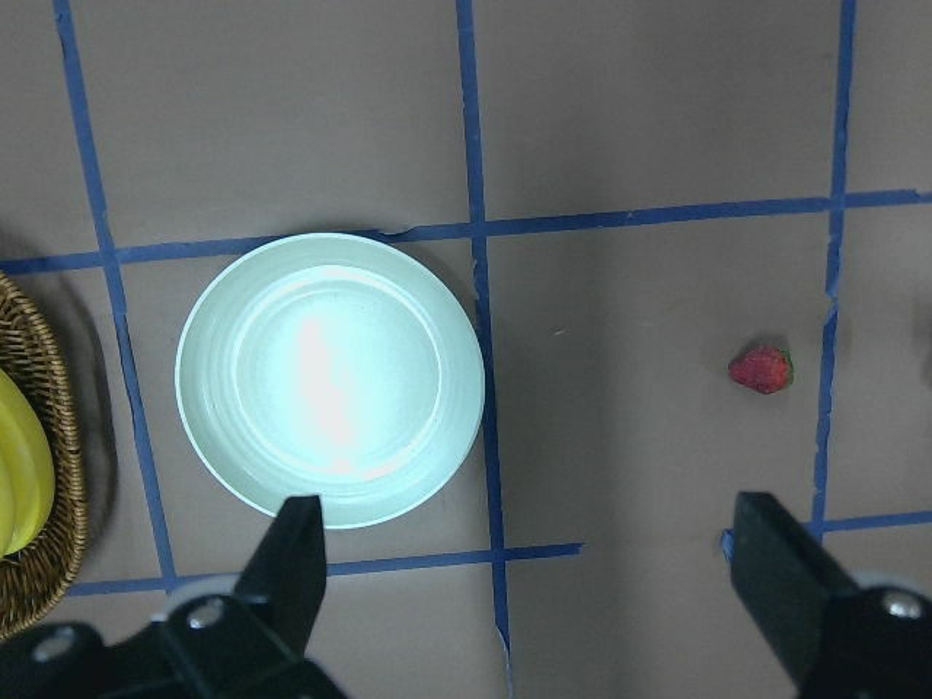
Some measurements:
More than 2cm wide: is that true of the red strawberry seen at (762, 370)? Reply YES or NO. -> YES
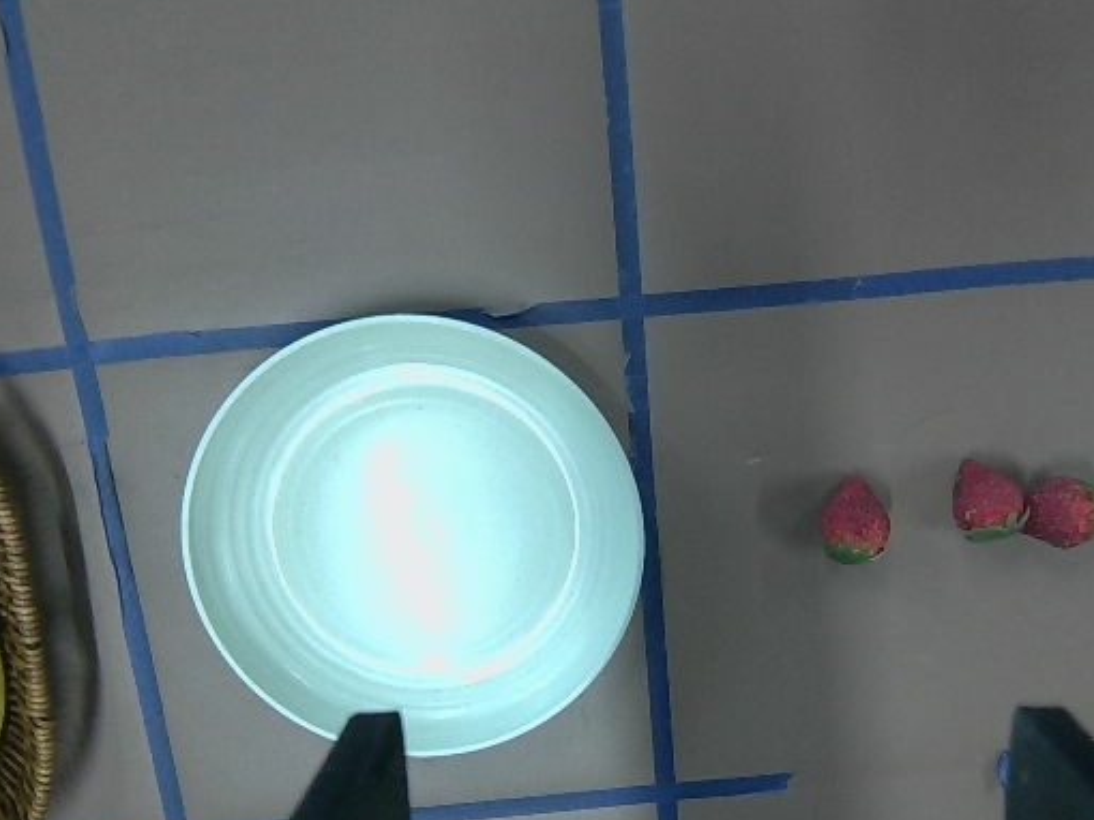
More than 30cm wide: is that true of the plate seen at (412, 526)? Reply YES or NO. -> NO
